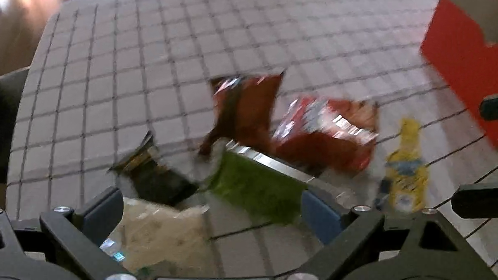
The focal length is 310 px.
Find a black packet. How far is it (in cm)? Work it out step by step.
Position in the image: (152, 172)
Edges: (132, 151), (178, 203)
Size in pixels = √((178 − 132)² + (203 − 151)²) = 69 px
True size ≈ 6.3 cm
Depth = focal length × true size / size in pixels = 310 × 6.3 / 69 = 28.3 cm
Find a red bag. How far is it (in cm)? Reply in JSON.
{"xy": [328, 131], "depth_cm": 26.3}
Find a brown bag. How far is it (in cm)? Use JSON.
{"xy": [248, 106], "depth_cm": 27.4}
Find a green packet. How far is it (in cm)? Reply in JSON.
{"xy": [253, 188], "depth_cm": 25.2}
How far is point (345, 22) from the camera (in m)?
0.450
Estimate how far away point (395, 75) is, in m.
0.372
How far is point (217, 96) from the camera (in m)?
0.297
